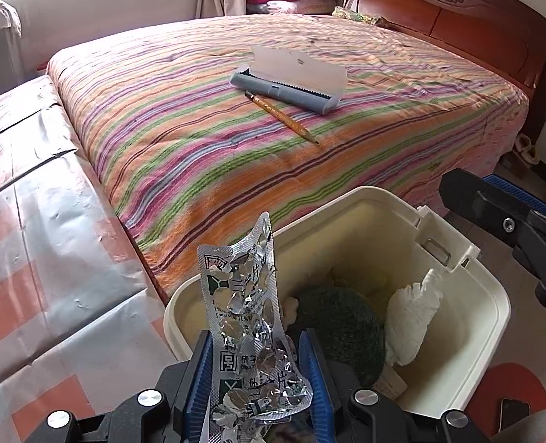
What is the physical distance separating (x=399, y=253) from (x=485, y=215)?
0.569 ft

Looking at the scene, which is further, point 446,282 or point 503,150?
point 503,150

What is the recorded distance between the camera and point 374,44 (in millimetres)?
984

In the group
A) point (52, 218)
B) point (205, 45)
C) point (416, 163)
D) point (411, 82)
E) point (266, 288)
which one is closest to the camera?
point (266, 288)

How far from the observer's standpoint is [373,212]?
0.269 meters

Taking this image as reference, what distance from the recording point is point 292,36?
858mm

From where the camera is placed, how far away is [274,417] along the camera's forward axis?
96mm

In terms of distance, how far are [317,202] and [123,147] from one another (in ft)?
0.755

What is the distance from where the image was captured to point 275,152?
1.001 feet

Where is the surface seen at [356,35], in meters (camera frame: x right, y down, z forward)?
(0.367, -0.821, 1.135)

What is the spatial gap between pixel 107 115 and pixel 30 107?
10.14 inches

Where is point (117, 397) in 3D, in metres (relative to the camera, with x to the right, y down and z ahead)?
(-0.083, 0.091, 0.129)

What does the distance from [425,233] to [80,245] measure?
0.286 meters

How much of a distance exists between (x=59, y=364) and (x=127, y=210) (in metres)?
0.179

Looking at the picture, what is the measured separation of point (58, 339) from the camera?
5.80 inches

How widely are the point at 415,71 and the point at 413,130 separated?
16.92 inches

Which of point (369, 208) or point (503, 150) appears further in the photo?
point (503, 150)

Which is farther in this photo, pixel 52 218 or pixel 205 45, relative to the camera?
pixel 205 45

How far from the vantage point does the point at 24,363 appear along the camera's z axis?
130 mm

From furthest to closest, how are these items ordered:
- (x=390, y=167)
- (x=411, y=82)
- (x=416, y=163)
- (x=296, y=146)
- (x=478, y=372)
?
(x=411, y=82), (x=416, y=163), (x=390, y=167), (x=296, y=146), (x=478, y=372)

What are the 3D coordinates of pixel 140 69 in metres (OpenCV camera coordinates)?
(-0.261, -0.322, 0.539)

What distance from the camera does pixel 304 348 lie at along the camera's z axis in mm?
108

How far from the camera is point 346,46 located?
839mm
